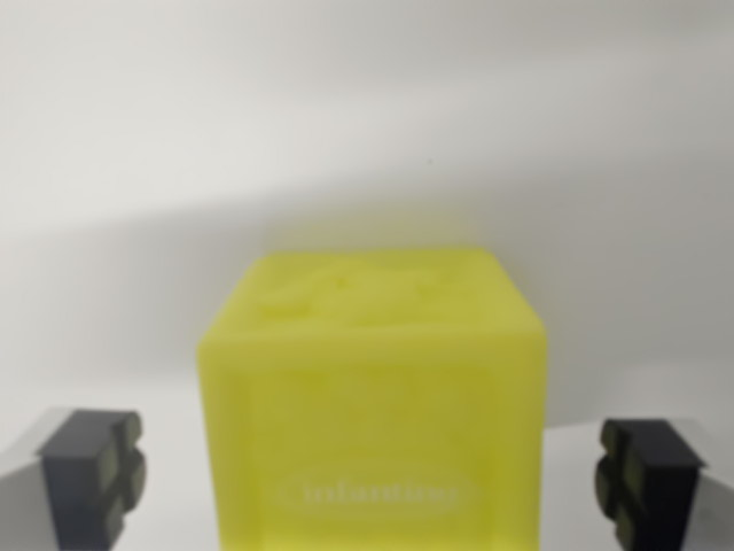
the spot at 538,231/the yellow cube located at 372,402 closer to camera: the yellow cube located at 372,402
